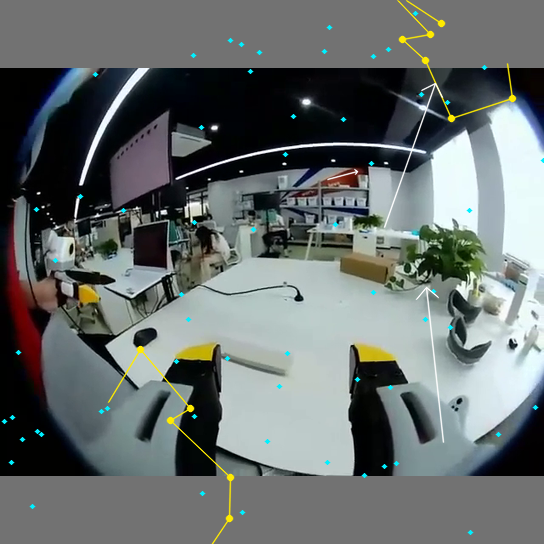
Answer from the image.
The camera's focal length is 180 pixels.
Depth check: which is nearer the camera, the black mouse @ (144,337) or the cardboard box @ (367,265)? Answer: the black mouse
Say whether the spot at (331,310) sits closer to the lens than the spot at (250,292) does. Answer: yes
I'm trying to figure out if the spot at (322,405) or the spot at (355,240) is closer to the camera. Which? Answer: the spot at (322,405)
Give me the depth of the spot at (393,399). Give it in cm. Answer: 5cm
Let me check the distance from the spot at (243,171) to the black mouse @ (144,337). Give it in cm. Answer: 722cm
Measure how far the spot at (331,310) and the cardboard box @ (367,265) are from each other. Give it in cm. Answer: 40cm
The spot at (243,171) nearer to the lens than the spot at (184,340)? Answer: no
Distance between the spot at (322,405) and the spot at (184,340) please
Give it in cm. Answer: 44cm
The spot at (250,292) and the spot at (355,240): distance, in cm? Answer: 260cm
